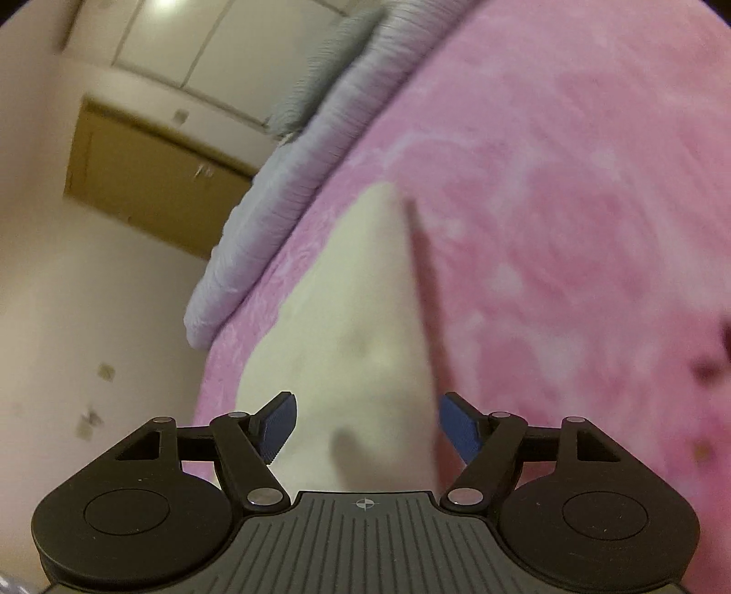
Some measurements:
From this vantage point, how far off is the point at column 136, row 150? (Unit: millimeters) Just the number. 1773
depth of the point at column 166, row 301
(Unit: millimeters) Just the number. 2049
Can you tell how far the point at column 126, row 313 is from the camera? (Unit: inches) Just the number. 71.7
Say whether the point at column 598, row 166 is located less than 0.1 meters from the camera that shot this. no
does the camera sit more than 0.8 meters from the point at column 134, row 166 yes
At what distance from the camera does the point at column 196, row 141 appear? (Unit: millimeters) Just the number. 1841
